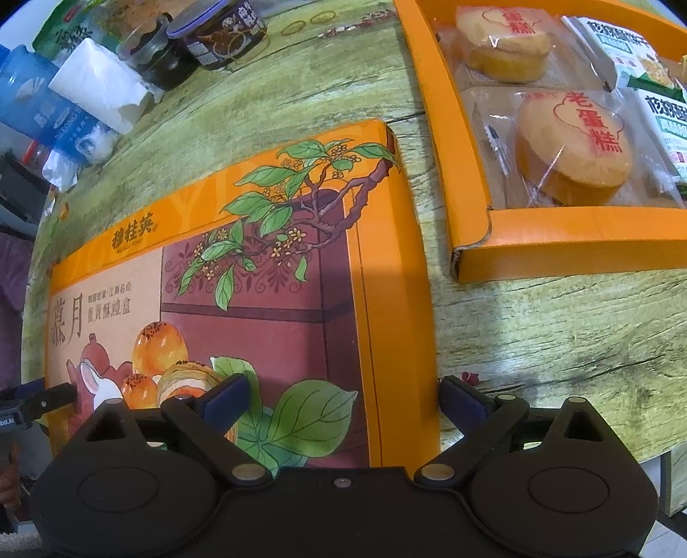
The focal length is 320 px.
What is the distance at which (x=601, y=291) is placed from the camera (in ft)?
0.44

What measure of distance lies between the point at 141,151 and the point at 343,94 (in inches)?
10.22

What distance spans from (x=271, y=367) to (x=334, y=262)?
0.05 meters

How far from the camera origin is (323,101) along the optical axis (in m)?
0.22

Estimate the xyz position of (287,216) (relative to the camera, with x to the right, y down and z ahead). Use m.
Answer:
(-0.028, -0.041, 0.149)

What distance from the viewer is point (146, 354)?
16.6cm

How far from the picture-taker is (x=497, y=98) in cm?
16.6

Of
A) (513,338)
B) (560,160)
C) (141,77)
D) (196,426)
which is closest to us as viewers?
(196,426)

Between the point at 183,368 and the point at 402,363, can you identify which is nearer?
the point at 402,363

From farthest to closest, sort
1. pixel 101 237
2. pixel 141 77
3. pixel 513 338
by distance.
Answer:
pixel 141 77, pixel 101 237, pixel 513 338

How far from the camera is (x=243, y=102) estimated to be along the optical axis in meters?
0.25

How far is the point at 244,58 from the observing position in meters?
0.27

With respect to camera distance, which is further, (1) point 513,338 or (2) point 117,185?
(2) point 117,185

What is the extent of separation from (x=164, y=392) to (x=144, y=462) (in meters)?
0.12

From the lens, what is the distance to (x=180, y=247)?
0.17 metres

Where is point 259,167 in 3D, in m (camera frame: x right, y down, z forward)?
(-0.046, -0.073, 0.162)

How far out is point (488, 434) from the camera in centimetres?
6.7

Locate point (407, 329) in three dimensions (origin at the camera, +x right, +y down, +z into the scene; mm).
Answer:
(24, 11, 121)

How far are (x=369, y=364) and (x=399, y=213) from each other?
0.07 m

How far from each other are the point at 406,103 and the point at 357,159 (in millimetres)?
98

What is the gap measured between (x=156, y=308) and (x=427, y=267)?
6.34 inches

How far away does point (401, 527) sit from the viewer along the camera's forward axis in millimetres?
41

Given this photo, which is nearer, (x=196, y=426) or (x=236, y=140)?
(x=196, y=426)
